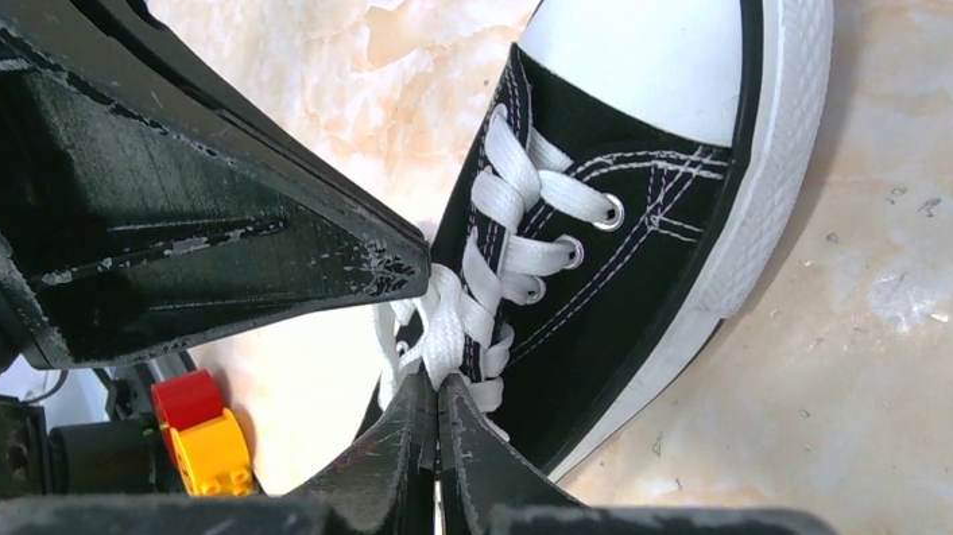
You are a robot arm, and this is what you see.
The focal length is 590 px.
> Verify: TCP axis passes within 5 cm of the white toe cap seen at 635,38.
no
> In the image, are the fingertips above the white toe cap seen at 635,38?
no
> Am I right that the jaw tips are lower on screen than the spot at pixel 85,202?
yes
